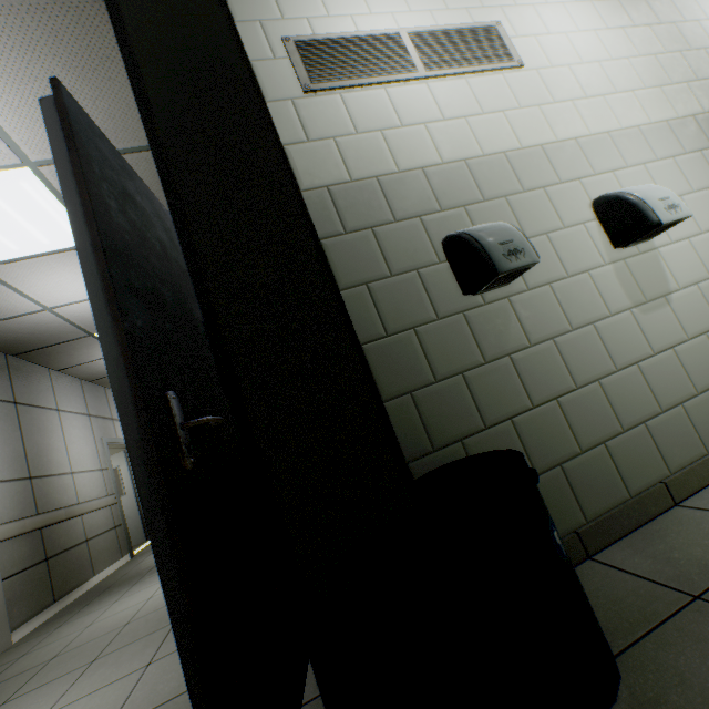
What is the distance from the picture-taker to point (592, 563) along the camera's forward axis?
4.45 ft

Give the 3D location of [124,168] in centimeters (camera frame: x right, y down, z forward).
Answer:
(-86, -70, 133)

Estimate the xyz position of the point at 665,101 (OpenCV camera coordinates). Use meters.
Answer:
(1.97, -1.61, 2.25)

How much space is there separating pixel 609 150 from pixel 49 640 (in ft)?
18.5

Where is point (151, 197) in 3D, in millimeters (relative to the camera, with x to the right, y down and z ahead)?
(-873, -673, 1522)

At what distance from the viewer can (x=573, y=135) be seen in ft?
6.60

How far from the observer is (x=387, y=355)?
1469 mm

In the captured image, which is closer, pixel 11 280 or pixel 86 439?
pixel 11 280

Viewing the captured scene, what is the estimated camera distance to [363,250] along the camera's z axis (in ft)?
5.16

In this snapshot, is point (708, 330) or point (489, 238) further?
point (708, 330)

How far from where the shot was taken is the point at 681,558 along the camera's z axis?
120cm

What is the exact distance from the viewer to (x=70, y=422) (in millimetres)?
5711

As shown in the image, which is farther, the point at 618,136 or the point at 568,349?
the point at 618,136

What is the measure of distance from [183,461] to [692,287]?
2.53 meters

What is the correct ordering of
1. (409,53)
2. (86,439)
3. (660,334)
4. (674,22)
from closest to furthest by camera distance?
(660,334), (409,53), (674,22), (86,439)

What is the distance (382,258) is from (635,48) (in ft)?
8.09

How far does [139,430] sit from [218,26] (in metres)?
0.91

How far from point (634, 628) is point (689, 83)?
3235 mm

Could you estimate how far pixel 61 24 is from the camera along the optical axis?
1.87 m

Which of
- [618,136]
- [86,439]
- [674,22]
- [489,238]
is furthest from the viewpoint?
[86,439]

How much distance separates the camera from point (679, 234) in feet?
6.48

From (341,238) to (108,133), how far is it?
2.18 metres

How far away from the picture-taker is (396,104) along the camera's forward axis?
5.98ft
